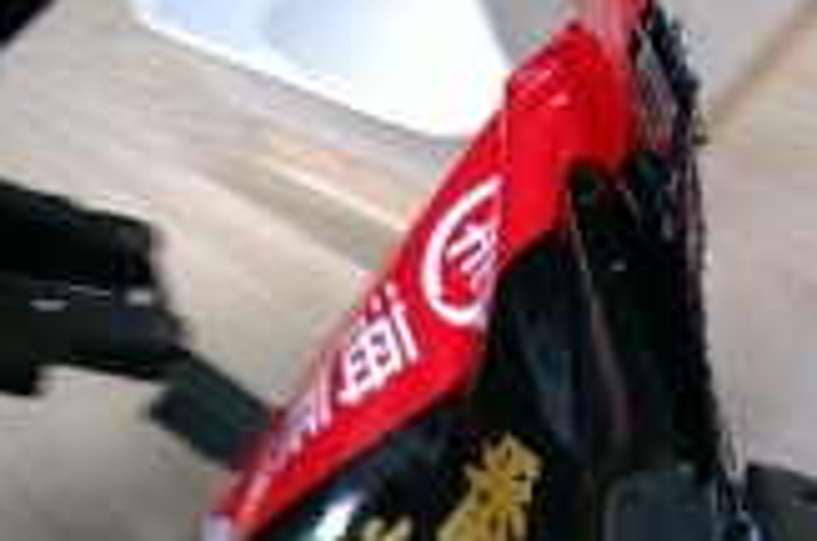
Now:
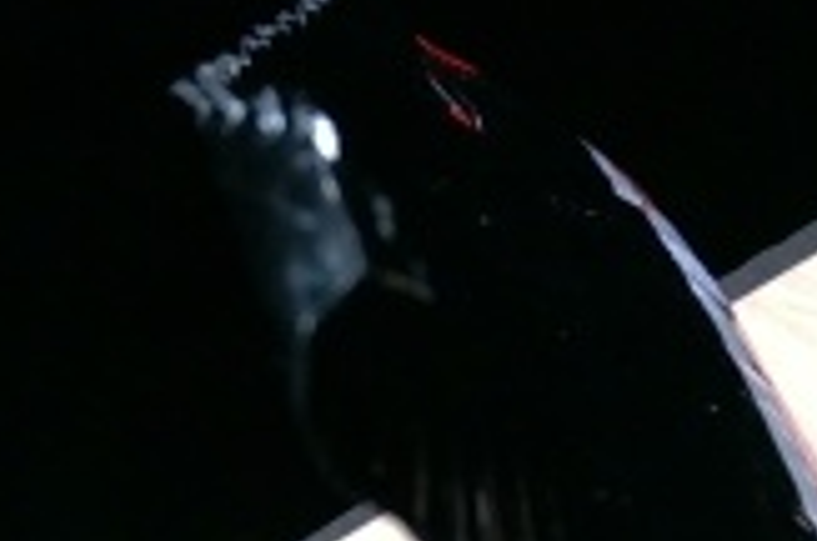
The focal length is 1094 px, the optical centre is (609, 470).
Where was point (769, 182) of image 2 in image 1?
out of view
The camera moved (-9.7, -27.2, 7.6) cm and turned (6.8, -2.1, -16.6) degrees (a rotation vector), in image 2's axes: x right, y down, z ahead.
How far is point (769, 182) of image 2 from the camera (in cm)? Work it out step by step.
Match in image 1: out of view, so can't triangulate
Depth ≈ 116.4 cm
